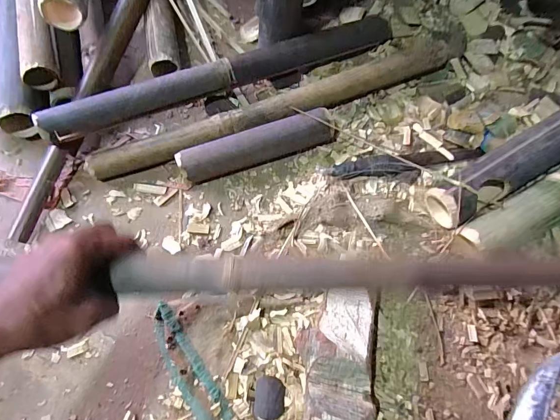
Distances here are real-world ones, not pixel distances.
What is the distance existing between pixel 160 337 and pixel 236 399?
0.447 ft

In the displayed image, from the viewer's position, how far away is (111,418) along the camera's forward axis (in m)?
0.463

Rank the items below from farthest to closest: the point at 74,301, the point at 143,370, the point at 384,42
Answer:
the point at 384,42 > the point at 143,370 > the point at 74,301

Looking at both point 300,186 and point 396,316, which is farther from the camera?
point 300,186

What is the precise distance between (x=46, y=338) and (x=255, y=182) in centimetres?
39.7

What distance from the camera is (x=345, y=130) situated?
0.643 m

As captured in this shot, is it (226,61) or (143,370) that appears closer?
(143,370)

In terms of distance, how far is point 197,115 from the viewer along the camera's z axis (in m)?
0.646

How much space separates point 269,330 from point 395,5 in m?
0.707

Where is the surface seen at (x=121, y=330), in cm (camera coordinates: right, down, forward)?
(-23.1, 17.5, 50.5)

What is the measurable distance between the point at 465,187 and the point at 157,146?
475 millimetres

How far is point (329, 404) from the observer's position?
1.402 feet

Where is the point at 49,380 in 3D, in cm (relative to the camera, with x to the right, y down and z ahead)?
(-32.0, 23.6, 47.5)

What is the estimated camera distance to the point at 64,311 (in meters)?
0.273

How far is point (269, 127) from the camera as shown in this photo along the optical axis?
58.1 cm

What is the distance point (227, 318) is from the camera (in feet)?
1.662

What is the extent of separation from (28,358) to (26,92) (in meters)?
0.423

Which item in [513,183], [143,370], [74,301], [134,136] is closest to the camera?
[74,301]

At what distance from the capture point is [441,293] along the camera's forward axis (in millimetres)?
539

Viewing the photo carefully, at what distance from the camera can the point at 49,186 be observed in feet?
1.842

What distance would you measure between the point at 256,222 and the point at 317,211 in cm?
9.8

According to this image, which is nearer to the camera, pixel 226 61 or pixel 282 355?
pixel 282 355

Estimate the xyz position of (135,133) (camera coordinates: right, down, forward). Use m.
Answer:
(-0.263, -0.138, 0.631)
